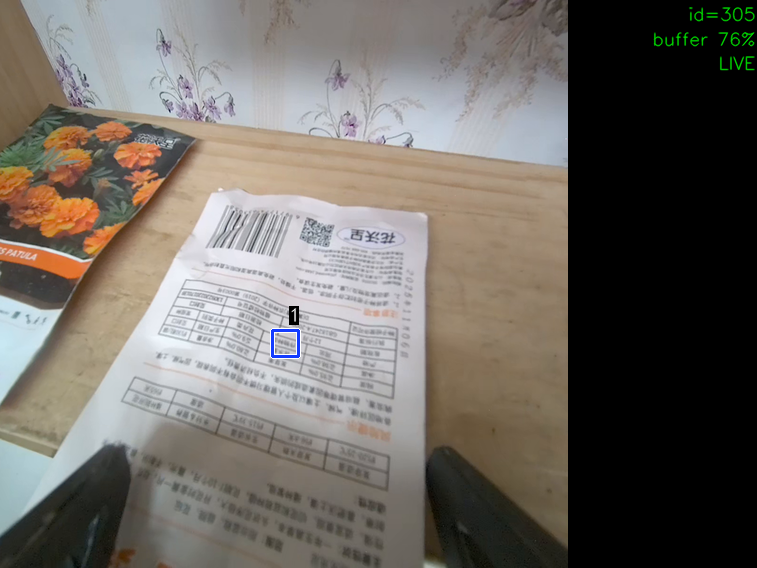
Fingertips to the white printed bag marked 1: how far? 0.040 m, roughly.
